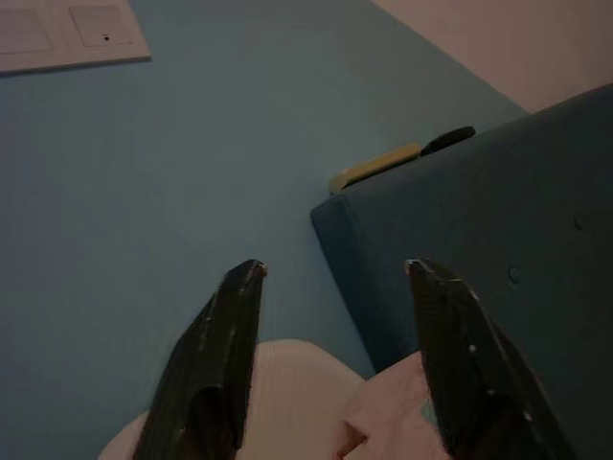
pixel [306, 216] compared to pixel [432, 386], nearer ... Pixel [432, 386].
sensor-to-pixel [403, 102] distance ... 0.839 meters.
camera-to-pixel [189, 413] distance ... 0.065 meters.
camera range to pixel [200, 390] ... 0.068 meters.
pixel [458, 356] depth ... 0.078 meters.
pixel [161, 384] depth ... 0.070 meters.
